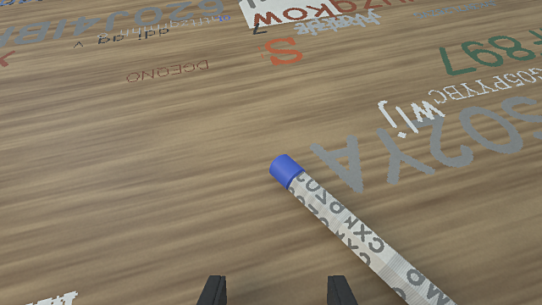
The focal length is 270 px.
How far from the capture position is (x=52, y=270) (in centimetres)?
9.4

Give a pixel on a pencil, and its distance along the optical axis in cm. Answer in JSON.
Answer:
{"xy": [358, 235], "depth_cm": 8.9}

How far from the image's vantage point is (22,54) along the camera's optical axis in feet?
0.57

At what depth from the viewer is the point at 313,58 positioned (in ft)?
0.54

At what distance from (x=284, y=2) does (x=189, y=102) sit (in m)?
0.12

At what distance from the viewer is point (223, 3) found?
211mm

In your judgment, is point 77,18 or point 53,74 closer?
point 53,74

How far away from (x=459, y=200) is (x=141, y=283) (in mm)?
122

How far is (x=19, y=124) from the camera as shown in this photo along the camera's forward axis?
136 mm

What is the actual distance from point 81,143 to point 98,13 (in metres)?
0.14

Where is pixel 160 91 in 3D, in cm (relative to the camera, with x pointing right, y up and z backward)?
(-6.2, 3.4, -15.0)

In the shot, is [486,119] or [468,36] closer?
[486,119]

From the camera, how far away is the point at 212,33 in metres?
0.18

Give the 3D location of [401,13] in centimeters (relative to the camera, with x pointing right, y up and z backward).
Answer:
(9.5, 10.1, -19.6)

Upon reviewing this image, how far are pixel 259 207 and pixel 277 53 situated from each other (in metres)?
0.10

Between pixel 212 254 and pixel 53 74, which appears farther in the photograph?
pixel 53 74

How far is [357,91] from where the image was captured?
0.15 m

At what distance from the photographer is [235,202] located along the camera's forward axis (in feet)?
0.35
